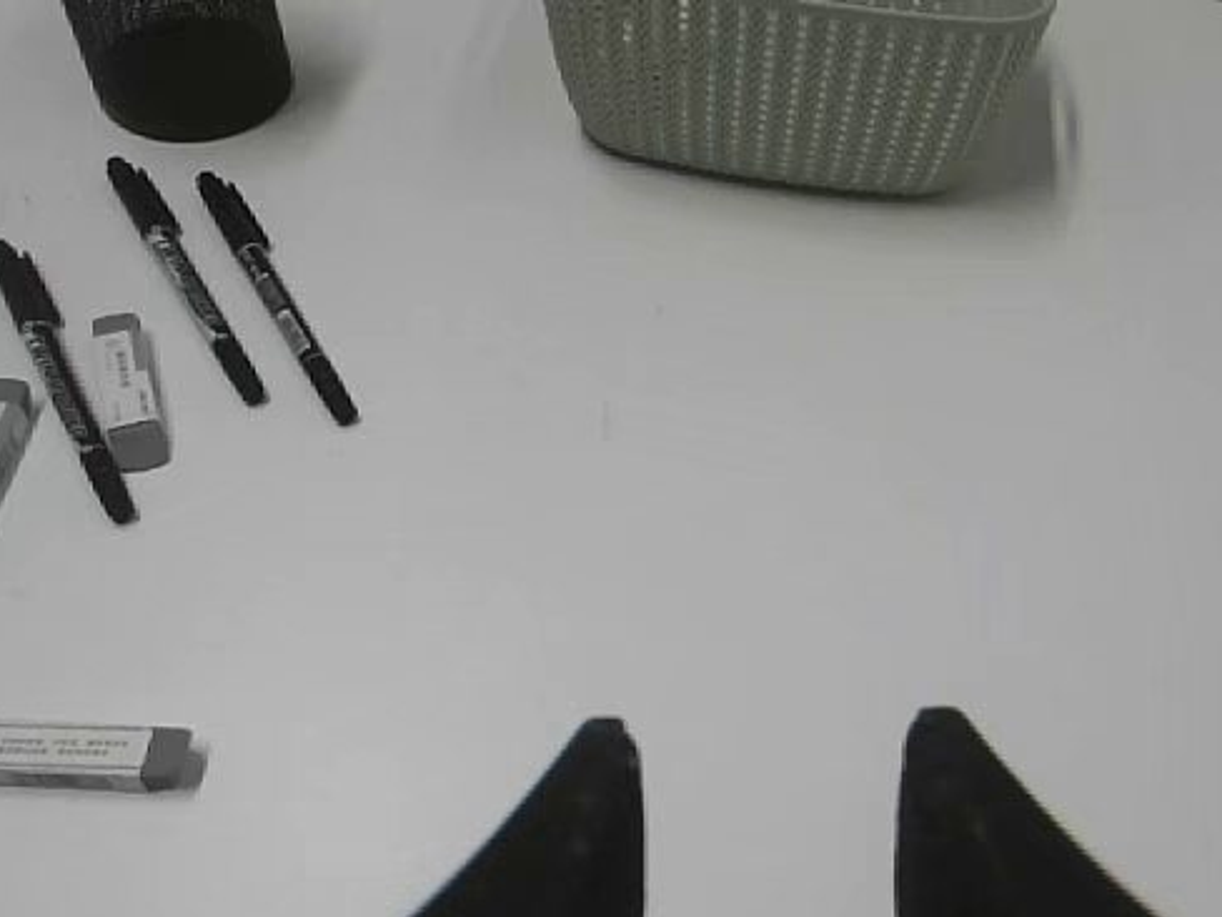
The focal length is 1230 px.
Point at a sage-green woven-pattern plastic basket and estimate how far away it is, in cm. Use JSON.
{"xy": [817, 93], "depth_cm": 46.1}
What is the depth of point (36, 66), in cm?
49.9
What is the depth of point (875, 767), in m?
0.356
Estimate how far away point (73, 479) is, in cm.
38.6
